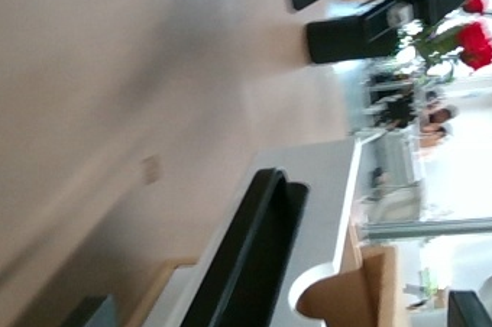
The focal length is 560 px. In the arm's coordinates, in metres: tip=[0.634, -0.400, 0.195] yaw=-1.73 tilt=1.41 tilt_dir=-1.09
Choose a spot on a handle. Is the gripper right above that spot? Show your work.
Handle: pixel (233, 310)
Spot straight below the gripper: left of the image
Gap right in the image: about 0.072 m
Gap up in the image: about 0.013 m
Image right, in the arm's axes = (cos(yaw), sin(yaw)) = (cos(-1.73), sin(-1.73)) = (-0.159, -0.987)
Image up, in the arm's axes = (-sin(yaw), cos(yaw)) = (0.987, -0.159)
Move = gap right * image right + gap up * image up = 0.072 * (-0.159, -0.987) + 0.013 * (0.987, -0.159) = (0.001, -0.073) m
Goal = tip + move = (0.634, -0.400) + (0.001, -0.073) = (0.635, -0.473) m
Length of the move = sqrt(0.001^2 + (-0.073)^2) = 0.073 m
Lined up (within 0.02 m)? 0.073 >= 0.02, so no
